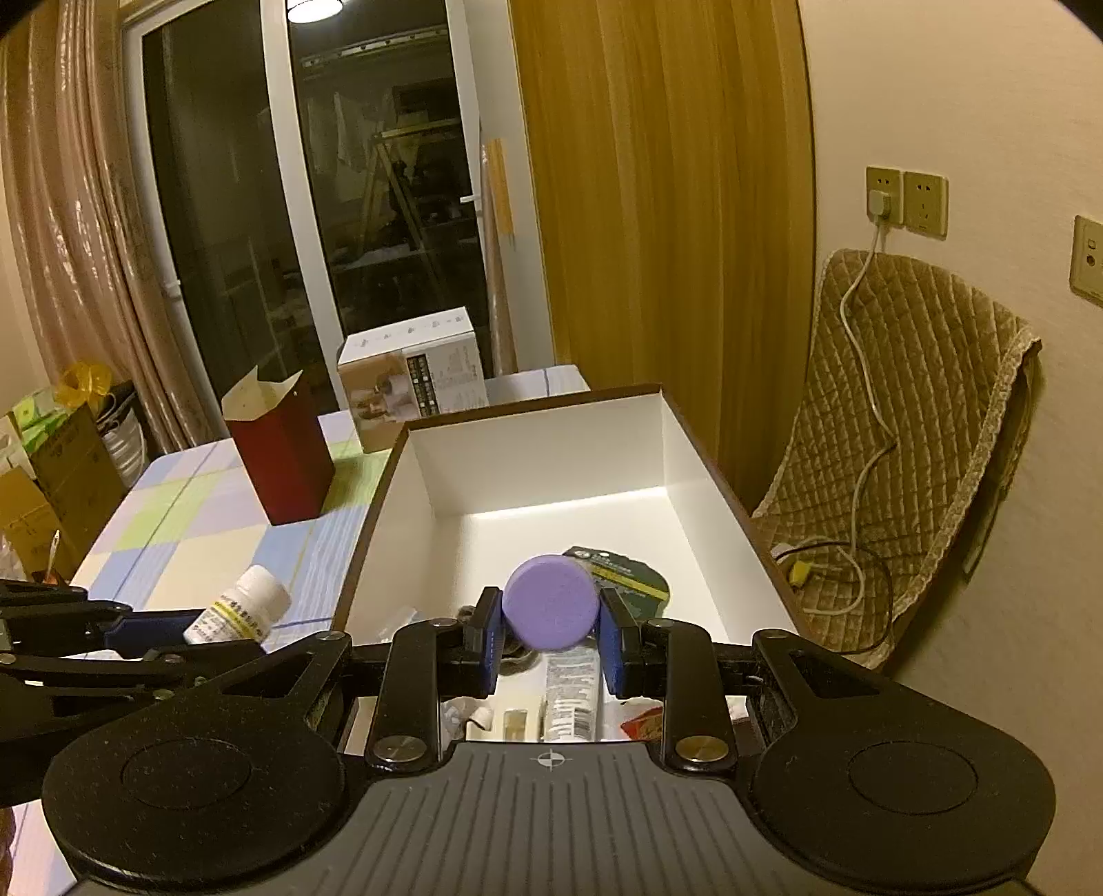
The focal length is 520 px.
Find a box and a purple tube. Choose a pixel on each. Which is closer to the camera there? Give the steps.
Box: at (415, 368), depth ≈ 62.2 cm
Purple tube: at (549, 598), depth ≈ 12.8 cm
Comparison: 12.8 < 62.2
Closer: purple tube
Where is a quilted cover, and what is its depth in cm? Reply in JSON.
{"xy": [951, 359], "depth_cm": 49.0}
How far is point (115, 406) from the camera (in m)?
1.199
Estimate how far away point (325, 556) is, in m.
0.501
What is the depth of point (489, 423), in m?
0.470
